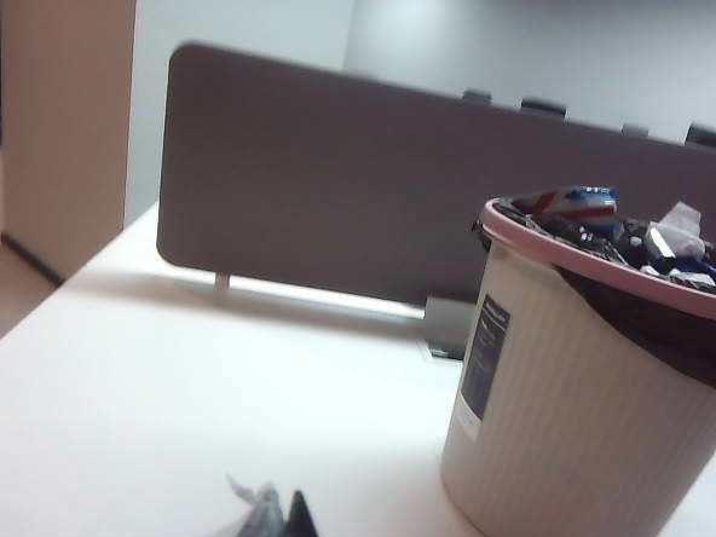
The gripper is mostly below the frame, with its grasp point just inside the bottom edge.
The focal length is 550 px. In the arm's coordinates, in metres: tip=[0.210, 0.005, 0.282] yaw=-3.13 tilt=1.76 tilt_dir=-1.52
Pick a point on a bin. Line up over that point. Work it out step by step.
Bin: pixel (571, 400)
Where the gripper would land: below the picture
Gap right in the picture ~ 0.194 m
Gap up in the picture ~ 0.270 m
Picture right, in the arm's axes = (cos(yaw), sin(yaw)) = (cos(-3.13), sin(-3.13)) = (-1.000, -0.012)
Picture up, in the arm's axes = (-sin(yaw), cos(yaw)) = (0.012, -1.000)
Move = gap right * picture right + gap up * picture up = 0.194 * (-1.000, -0.012) + 0.270 * (0.012, -1.000) = (-0.191, -0.272) m
Goal = tip + move = (0.210, 0.005) + (-0.191, -0.272) = (0.019, -0.267) m
Distance to move = sqrt((-0.191)**2 + (-0.272)**2) = 0.332 m
Lined up already (within 0.02 m)? 0.332 >= 0.02, so no
